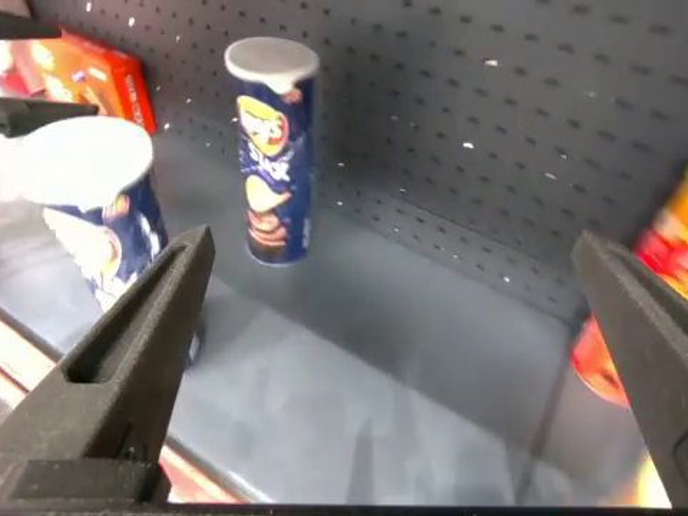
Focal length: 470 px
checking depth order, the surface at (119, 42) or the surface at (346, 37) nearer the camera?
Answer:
The surface at (346, 37).
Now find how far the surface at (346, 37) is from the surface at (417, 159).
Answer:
Around 5.2 in.
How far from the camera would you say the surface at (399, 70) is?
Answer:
Around 16.7 in.
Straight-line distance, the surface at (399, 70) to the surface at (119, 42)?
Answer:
Around 15.3 in.
